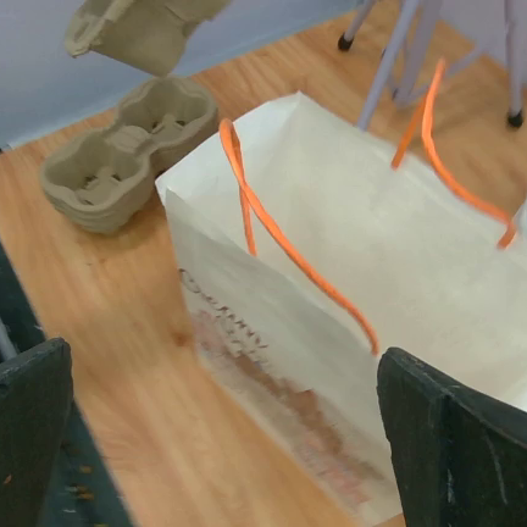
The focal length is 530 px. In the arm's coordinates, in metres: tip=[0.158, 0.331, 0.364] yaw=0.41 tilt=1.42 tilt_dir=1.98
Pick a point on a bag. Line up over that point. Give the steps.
Bag: pixel (381, 268)
Spot straight below the gripper: (229, 522)
Gap right in the picture ≈ 0.103 m
Gap up in the picture ≈ 0.139 m
Picture right, in the arm's axes = (cos(yaw), sin(yaw)) = (cos(0.41), sin(0.41)) = (0.917, 0.399)
Picture up, in the arm's axes = (-sin(yaw), cos(yaw)) = (-0.399, 0.917)
Move = gap right × picture right + gap up × picture up = 0.103 × (0.917, 0.399) + 0.139 × (-0.399, 0.917) = (0.039, 0.169) m
Target = tip + move = (0.158, 0.331) + (0.039, 0.169) = (0.197, 0.500) m
Distance to move = √(0.039² + 0.169²) = 0.173 m
Lined up already (within 0.02 m)? 0.173 ≥ 0.02, so no
